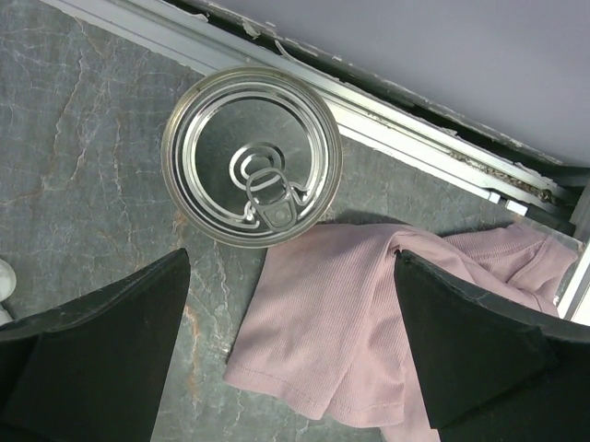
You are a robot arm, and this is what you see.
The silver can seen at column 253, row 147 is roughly 8.5 centimeters across.
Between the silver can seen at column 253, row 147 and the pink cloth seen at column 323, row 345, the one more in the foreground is the silver can.
